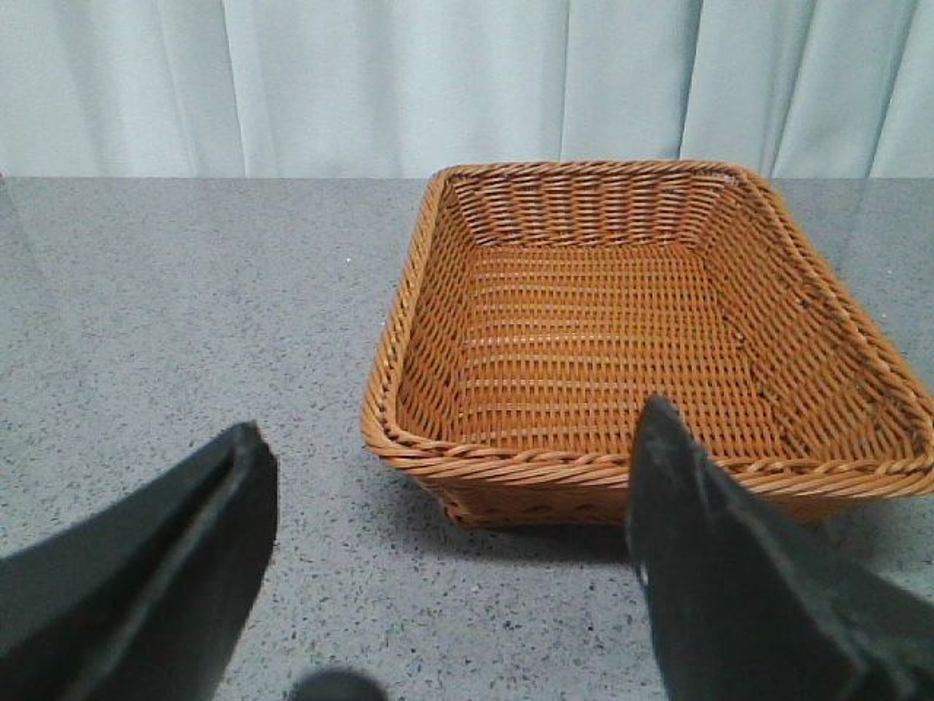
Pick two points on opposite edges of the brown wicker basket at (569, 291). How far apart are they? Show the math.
True size: about 24.2 cm
Edges: (378, 346), (881, 337)
Size in pixels = sqrt((881 - 378)^2 + (346 - 337)^2) = 503 px
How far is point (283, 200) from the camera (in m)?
0.676
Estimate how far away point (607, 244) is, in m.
0.557
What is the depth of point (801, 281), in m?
0.406
